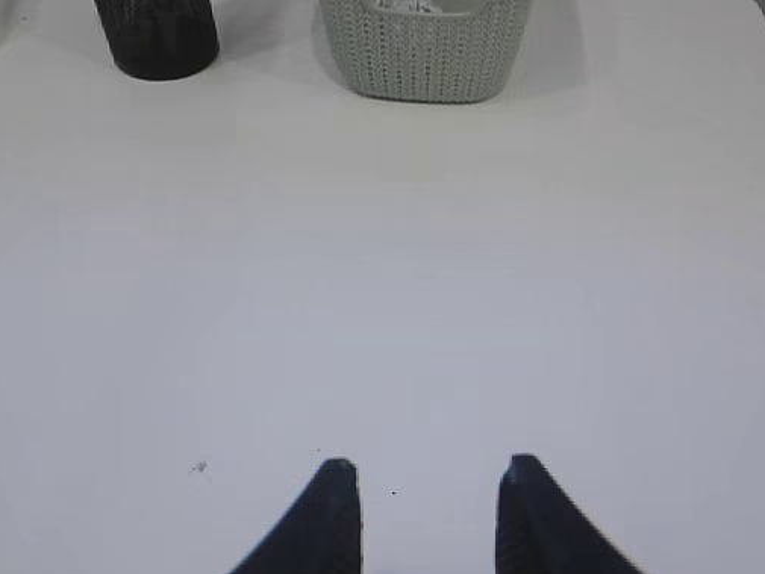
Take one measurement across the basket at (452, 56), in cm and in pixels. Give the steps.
True span ≈ 13.2 cm
Opposite edges: (330, 45), (518, 45)
Span in pixels = 518 - 330 = 188 px
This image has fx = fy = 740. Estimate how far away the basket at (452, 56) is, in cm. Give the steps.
Depth = focal length · true span / span in pixels = 740 · 13.2 / 188 = 52.0 cm
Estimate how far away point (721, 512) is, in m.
0.353
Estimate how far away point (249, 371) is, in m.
0.395
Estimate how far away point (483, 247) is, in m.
0.457
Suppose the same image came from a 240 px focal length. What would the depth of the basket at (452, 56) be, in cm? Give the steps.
Depth = focal length · true span / span in pixels = 240 · 13.2 / 188 = 16.9 cm
